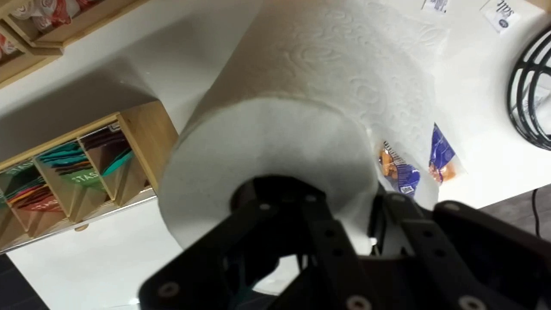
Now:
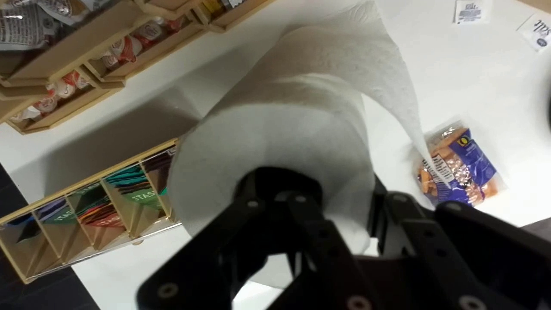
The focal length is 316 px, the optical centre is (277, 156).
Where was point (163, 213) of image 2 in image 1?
[108, 196]
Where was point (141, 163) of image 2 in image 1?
[79, 140]
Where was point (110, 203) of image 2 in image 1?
[45, 185]
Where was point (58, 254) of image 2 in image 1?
out of view
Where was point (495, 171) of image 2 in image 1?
[453, 154]
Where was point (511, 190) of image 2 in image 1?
[469, 173]
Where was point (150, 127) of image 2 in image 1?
[93, 102]
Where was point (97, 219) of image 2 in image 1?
[30, 202]
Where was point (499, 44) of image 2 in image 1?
[463, 23]
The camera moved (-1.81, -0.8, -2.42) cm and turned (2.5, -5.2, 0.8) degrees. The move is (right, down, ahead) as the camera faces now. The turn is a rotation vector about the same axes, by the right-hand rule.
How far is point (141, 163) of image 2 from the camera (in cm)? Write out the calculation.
Same point in image 1: (79, 140)
Lens distortion: small
Without the rotation = (79, 140) rotated by (-2.5, 5.2, -0.8) degrees = (117, 157)
Parallax in x = 117 - 141 = -24 px
Pixels from centre = 117 - 277 = -160 px
Depth = (focal length · move right - pixels from centre · move ahead) / parallax = (316 · (-1.81) - (-160) · (-2.42)) / (-24) = (-571.96 - 387.2) / (-24) = -959.16 / (-24) = 40.0 cm
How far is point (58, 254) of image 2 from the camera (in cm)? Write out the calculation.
Same point in image 1: out of view, so can't triangulate
Depth by eye ≈ 47.7 cm
